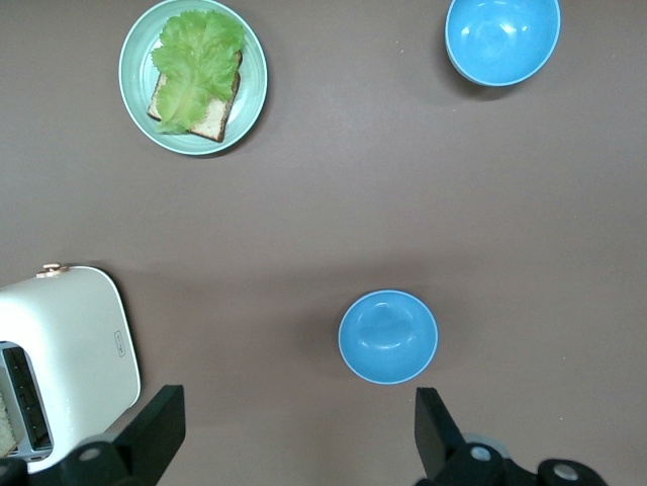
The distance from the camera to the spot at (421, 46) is 0.52 m.
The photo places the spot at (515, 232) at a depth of 0.55 m.
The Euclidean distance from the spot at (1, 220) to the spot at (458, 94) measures 0.68 m.
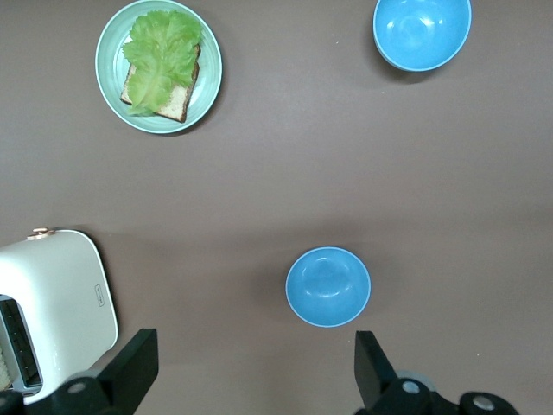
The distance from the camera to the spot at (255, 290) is 0.59 m.
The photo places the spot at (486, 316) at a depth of 0.58 m.
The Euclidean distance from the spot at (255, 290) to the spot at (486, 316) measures 0.41 m.
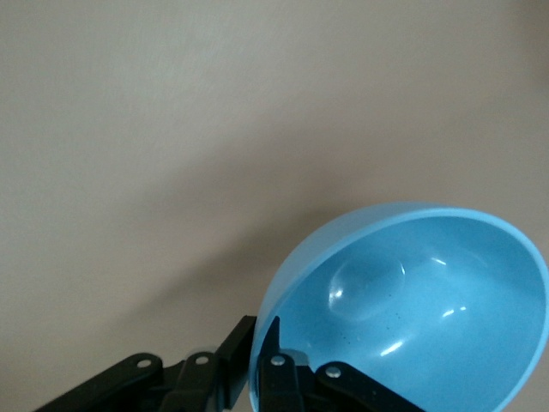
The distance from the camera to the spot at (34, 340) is 0.26 m.
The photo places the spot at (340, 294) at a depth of 0.18 m.
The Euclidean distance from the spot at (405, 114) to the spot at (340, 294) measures 0.14 m.
